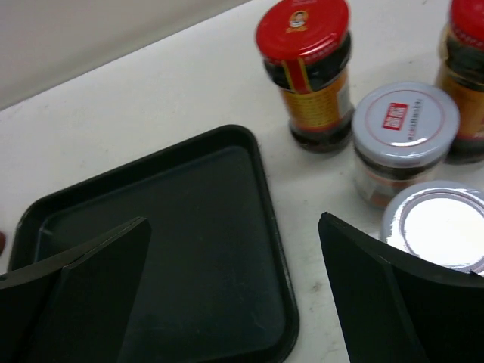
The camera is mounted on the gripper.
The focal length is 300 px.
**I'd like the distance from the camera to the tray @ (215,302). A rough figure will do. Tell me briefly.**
About 28 centimeters.

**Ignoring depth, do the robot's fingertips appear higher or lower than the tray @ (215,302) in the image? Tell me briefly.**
In the image, the robot's fingertips appear higher than the tray @ (215,302).

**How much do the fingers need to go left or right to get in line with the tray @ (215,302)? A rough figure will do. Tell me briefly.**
Looks like 2 centimeters left.

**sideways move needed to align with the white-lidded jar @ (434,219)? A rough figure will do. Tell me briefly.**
That's 11 centimeters right.

